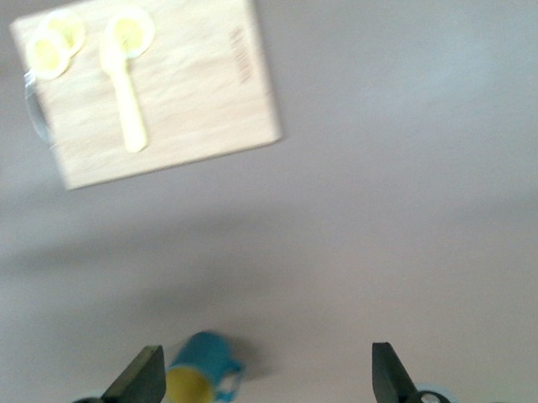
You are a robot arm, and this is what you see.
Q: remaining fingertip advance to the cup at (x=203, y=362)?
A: 326 mm
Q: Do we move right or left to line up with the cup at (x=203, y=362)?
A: Left
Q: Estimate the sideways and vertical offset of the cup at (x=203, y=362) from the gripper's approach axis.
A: Left 117 mm and down 185 mm
